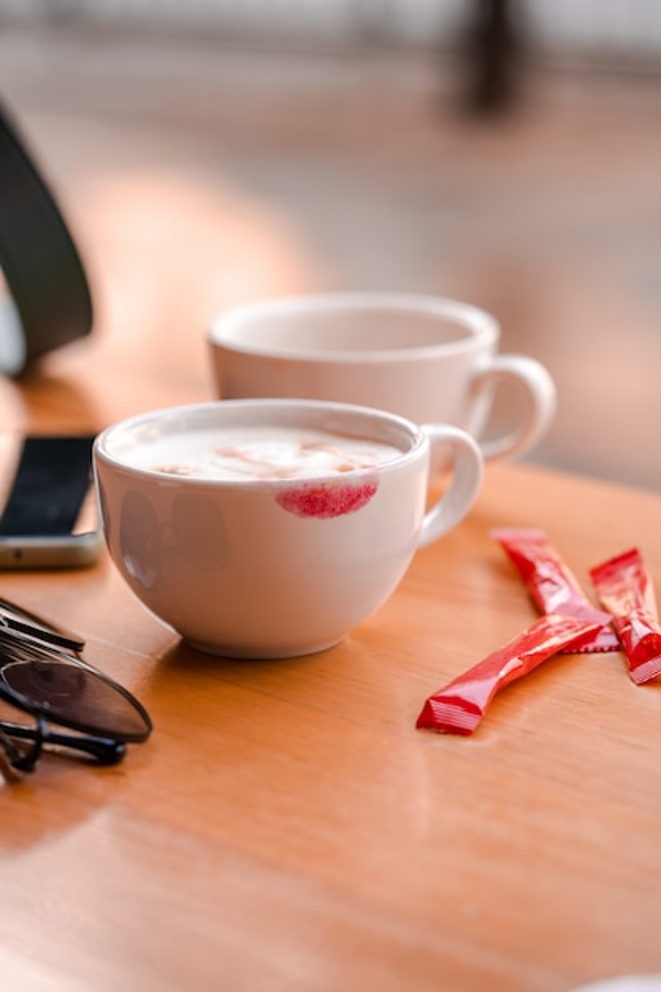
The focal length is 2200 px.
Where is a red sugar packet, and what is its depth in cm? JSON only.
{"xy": [500, 674], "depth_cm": 63.7}
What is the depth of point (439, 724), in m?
0.62
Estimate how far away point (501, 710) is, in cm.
63.1
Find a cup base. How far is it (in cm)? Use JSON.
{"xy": [259, 650], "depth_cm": 65.5}
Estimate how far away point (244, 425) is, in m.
0.70
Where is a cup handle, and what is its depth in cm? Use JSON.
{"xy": [458, 480], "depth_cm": 71.0}
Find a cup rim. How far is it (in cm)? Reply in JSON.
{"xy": [262, 411], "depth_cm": 69.8}
